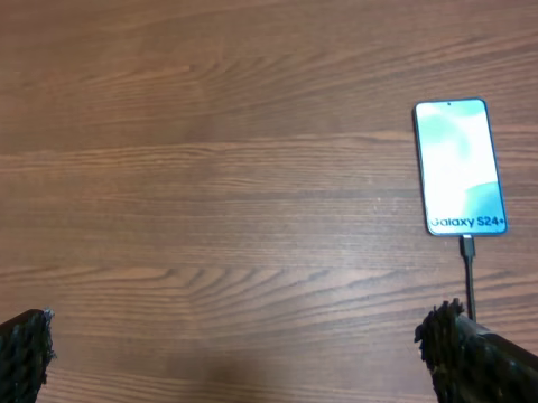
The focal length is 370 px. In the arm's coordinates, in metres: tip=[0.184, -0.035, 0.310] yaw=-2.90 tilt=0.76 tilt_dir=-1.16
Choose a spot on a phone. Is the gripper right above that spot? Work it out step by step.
Phone: pixel (463, 195)
Where the gripper would land: (272, 315)
Error right in the image ≈ 0.211 m
Error up in the image ≈ 0.125 m
Image right, in the arm's axes = (cos(yaw), sin(yaw)) = (cos(-2.90), sin(-2.90)) = (-0.971, -0.239)
Image up, in the arm's axes = (-sin(yaw), cos(yaw)) = (0.239, -0.971)
Move = error right * image right + error up * image up = 0.211 * (-0.971, -0.239) + 0.125 * (0.239, -0.971) = (-0.175, -0.172) m
New position = tip + move = (0.184, -0.035) + (-0.175, -0.172) = (0.009, -0.207) m
Distance to move = sqrt((-0.175)^2 + (-0.172)^2) = 0.245 m
Lined up (within 0.02 m)? 0.245 >= 0.02, so no
